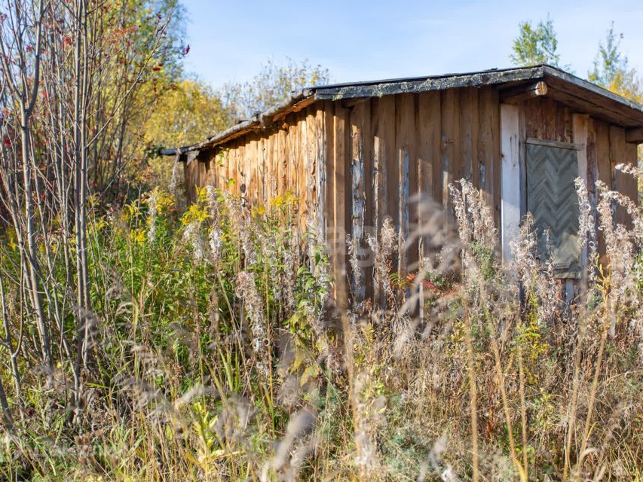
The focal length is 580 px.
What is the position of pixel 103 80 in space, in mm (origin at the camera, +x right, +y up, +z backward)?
(-1680, 1236, -4535)

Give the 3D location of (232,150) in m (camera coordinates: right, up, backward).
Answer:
(-1.25, 1.28, -8.22)

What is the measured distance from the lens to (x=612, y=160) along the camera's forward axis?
740cm

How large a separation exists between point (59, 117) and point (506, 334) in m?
2.92

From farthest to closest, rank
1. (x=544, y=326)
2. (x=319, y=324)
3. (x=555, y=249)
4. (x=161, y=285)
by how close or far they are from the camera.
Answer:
(x=555, y=249) > (x=161, y=285) > (x=544, y=326) > (x=319, y=324)

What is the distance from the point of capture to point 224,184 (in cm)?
829

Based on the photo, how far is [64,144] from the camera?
389cm

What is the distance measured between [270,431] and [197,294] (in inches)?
72.2

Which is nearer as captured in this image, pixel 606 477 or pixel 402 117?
pixel 606 477

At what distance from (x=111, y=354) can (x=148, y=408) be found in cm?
58

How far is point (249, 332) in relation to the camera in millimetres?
3952

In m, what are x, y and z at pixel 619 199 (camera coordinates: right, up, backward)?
(1.69, 0.24, -3.28)

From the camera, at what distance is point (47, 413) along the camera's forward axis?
142 inches

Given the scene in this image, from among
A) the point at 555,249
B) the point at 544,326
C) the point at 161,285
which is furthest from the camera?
the point at 555,249

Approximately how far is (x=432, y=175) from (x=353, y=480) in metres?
4.08

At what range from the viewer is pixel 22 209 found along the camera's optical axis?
4.90 m

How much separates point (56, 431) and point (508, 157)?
5116 millimetres

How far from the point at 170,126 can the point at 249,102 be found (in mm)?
2942

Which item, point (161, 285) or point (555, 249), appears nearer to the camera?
point (161, 285)

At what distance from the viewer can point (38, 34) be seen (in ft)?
10.7

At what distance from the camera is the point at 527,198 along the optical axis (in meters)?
6.59

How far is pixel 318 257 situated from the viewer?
15.2 ft

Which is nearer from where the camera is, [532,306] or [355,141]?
[532,306]
